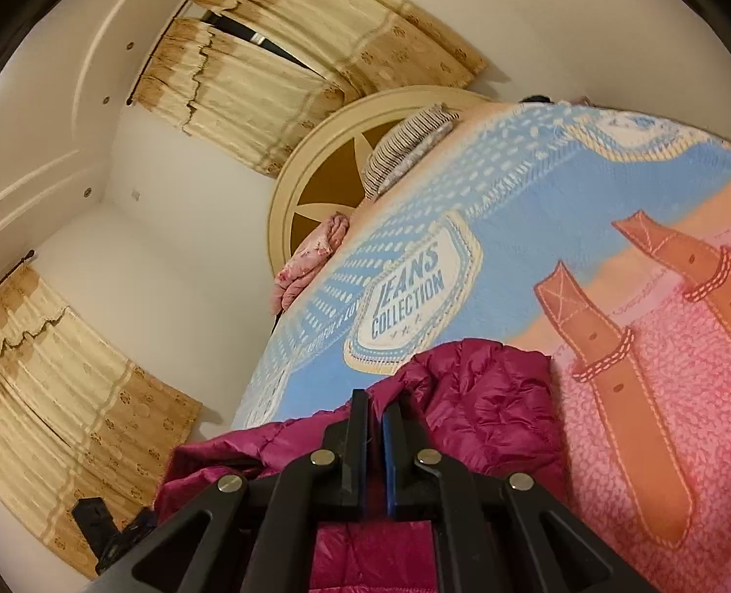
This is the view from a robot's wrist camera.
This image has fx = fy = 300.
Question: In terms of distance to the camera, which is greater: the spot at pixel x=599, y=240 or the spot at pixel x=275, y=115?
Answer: The spot at pixel x=275, y=115.

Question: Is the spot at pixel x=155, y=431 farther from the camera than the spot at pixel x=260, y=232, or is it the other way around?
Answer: The spot at pixel x=260, y=232.

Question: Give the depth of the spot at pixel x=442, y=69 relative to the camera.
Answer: Roughly 1.24 m.

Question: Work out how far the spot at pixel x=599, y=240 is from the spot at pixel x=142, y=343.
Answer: Roughly 2.30 m.

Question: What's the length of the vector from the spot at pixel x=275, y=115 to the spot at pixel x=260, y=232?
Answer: Roughly 0.83 m.

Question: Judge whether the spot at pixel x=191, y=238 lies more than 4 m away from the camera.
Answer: No.

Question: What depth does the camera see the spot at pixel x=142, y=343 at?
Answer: Roughly 1.64 m.

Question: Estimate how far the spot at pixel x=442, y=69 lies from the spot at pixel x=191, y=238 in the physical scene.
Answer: Roughly 2.11 m.

